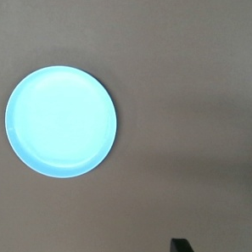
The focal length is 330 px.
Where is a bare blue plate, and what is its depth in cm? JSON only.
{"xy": [60, 120], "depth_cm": 55.3}
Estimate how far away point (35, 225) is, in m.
0.601
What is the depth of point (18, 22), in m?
0.534
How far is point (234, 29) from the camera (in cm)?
50.2
